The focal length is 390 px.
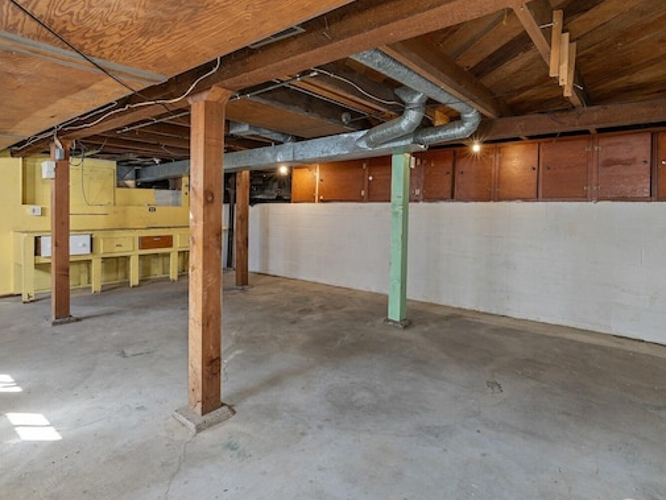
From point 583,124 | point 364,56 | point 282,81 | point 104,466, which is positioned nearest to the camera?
point 104,466

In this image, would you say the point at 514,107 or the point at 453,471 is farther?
the point at 514,107

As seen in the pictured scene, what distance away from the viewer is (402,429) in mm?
2149

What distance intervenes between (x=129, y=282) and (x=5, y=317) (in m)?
1.97

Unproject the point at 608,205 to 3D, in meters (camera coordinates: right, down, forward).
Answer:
(2.83, -0.46, 4.14)

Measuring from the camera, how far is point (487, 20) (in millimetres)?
2084

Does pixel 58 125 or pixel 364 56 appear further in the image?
pixel 58 125

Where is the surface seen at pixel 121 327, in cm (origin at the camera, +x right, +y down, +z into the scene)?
(-207, 76, 370)

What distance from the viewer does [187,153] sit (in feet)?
19.0

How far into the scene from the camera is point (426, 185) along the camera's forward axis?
17.7ft

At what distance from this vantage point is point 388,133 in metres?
3.39

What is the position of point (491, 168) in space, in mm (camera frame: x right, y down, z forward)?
(1938, -1008, 4876)

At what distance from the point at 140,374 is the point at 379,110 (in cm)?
276

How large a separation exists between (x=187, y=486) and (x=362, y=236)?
4.65 metres

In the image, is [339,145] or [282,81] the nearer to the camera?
[282,81]

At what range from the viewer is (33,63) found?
1645 millimetres

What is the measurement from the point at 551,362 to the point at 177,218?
5797 millimetres

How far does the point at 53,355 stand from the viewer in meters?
2.95

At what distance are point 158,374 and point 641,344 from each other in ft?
14.2

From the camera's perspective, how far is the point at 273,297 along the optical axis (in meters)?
5.37

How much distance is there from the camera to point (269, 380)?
270 cm

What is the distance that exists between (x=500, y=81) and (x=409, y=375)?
2.29 m

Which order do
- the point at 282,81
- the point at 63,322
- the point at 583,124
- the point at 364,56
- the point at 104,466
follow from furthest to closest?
the point at 63,322
the point at 583,124
the point at 282,81
the point at 364,56
the point at 104,466
